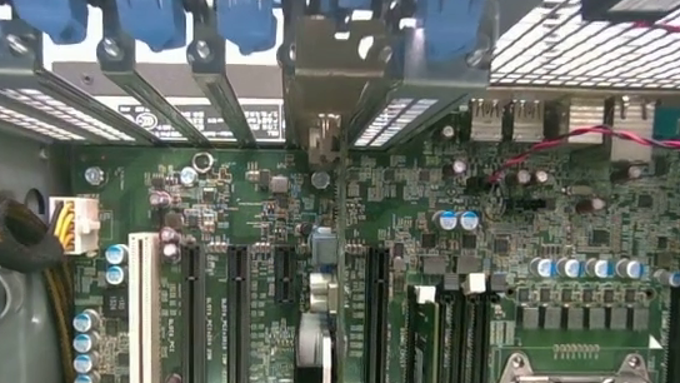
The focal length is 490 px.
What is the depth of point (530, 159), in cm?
21.9
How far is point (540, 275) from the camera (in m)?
0.219
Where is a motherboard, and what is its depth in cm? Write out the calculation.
Location: (499, 297)
Edge pixels: (78, 355), (670, 301)
Apparent size = sqrt((670 - 78)^2 + (355 - 301)^2) = 594 px
True size ≈ 27.1 cm
Distance from the camera = focal length * true size / apparent size = 490 * 27.1 / 594 = 22.4 cm
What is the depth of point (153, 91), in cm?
13.0
